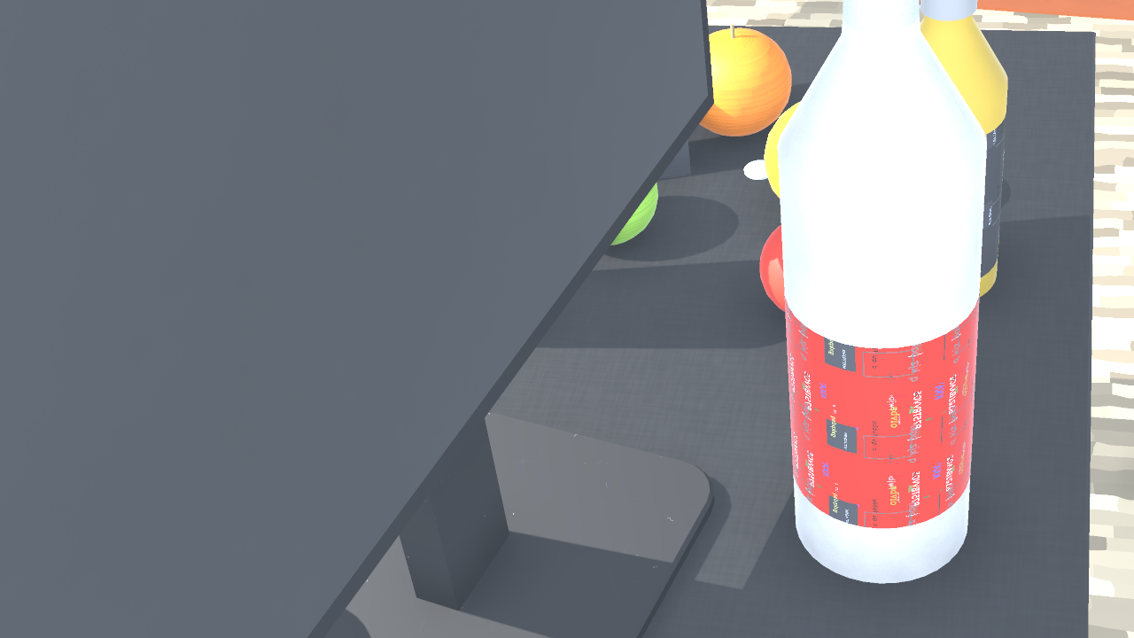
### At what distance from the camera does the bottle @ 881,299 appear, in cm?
about 68 centimeters

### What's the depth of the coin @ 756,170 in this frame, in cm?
about 108 centimeters

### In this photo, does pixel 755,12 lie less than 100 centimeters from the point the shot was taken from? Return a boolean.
false

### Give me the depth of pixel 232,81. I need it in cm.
about 54 centimeters

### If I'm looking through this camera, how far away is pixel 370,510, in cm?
about 68 centimeters

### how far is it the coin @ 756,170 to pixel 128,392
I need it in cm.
about 63 centimeters

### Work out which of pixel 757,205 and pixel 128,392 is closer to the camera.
pixel 128,392

